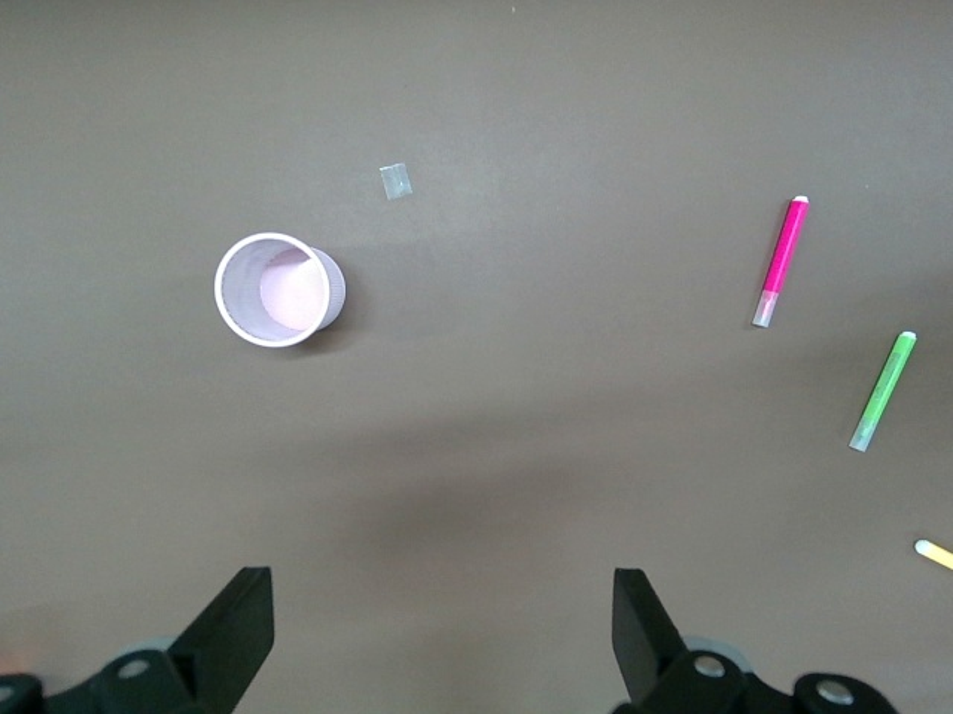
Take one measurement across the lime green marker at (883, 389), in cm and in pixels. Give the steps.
Real size ≈ 13.2 cm
Endpoints: (855, 450), (910, 332)
Apparent size = √((910 - 855)² + (450 - 332)²) = 130 px
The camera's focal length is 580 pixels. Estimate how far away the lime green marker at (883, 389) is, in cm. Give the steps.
Distance from the camera = focal length × real size / apparent size = 580 × 13.2 / 130 = 58.9 cm
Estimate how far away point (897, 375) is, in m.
0.587
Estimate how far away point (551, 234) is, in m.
0.553
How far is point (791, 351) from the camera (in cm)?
58.5
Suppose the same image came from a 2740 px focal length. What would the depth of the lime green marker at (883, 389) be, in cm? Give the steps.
Distance from the camera = focal length × real size / apparent size = 2740 × 13.2 / 130 = 278.2 cm
